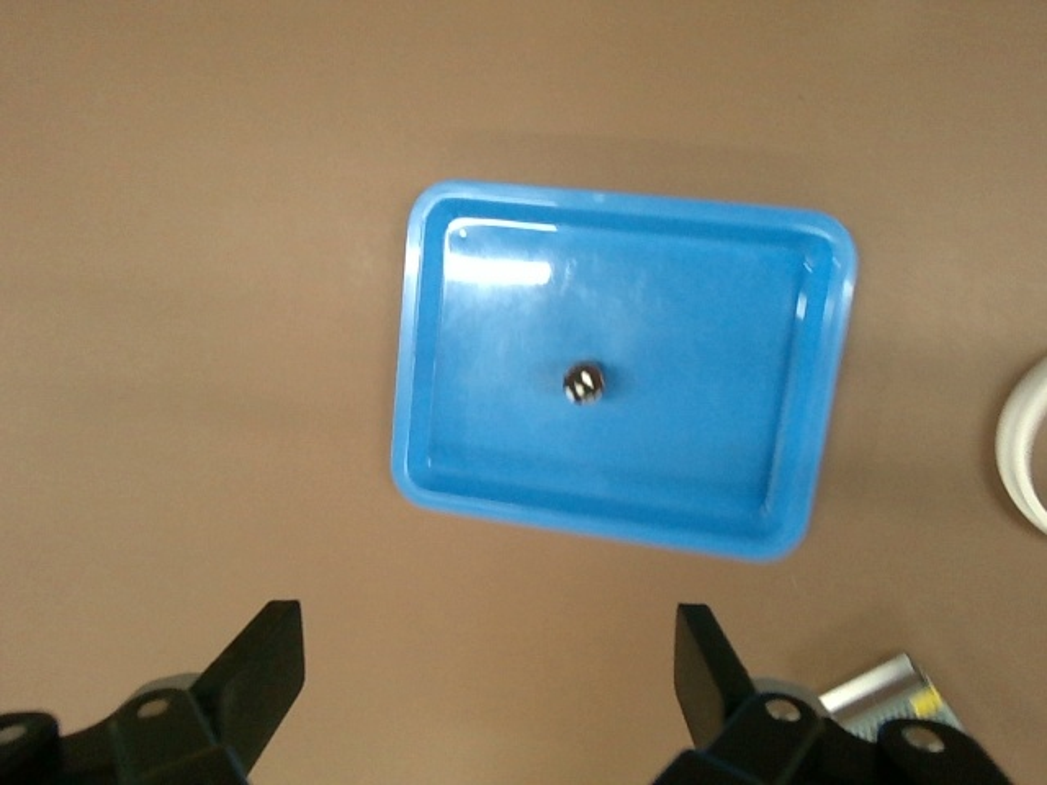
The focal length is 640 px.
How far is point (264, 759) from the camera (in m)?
0.628
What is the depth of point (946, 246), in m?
0.467
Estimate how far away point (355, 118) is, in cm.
51.6
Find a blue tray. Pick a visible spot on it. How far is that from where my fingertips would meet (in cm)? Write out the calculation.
Where the fingertips would meet: at (488, 639), depth ≈ 16.4 cm
Blue tray: at (707, 306), depth ≈ 49.8 cm
Forward = object depth - fingertip depth = 49.8 - 16.4 = 33.4 cm
Right of the fingertips ≈ 15.1 cm
Down from the fingertips ≈ -13.5 cm
Straight-line distance = √(forward² + right² + down²) = √(33.4² + 15.1² + (-13.5)²) = 39.1 cm
